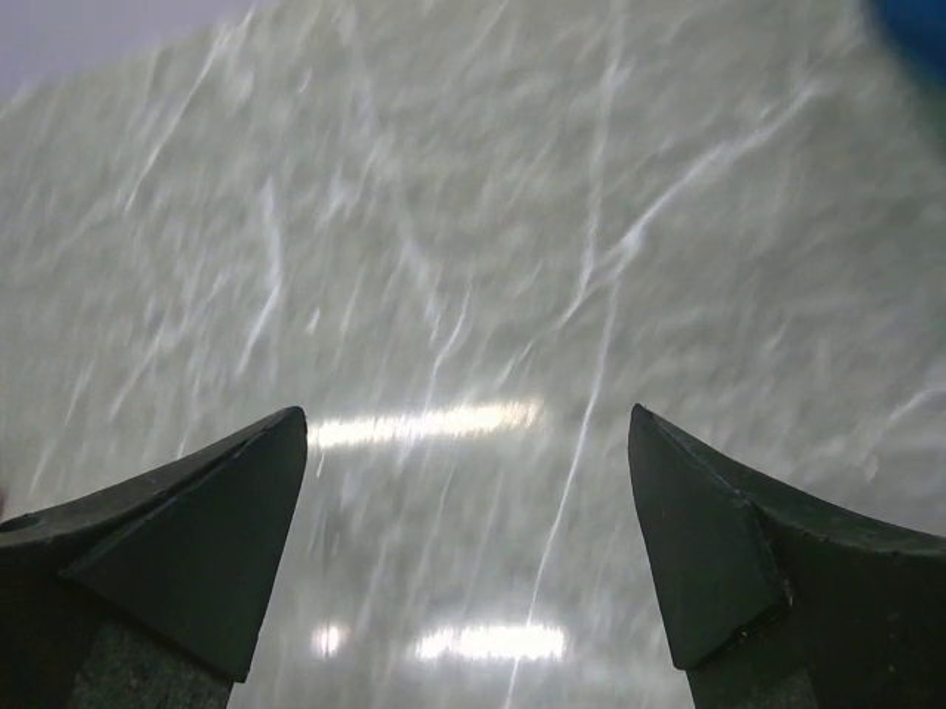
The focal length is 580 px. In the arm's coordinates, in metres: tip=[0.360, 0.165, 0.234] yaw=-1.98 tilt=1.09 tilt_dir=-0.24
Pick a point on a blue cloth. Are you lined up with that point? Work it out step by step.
Blue cloth: at (914, 37)
Going straight down, the gripper lands at: (590, 446)
Error right in the image ≈ 0.162 m
Error up in the image ≈ 0.178 m
Image right, in the arm's axes = (cos(yaw), sin(yaw)) = (cos(-1.98), sin(-1.98)) = (-0.398, -0.917)
Image up, in the arm's axes = (-sin(yaw), cos(yaw)) = (0.917, -0.398)
Move = error right × image right + error up × image up = 0.162 × (-0.398, -0.917) + 0.178 × (0.917, -0.398) = (0.099, -0.219) m
New position = tip + move = (0.360, 0.165) + (0.099, -0.219) = (0.459, -0.054) m
Length of the move = √(0.099² + (-0.219)²) = 0.240 m
Lined up (within 0.02 m)? 0.240 ≥ 0.02, so no
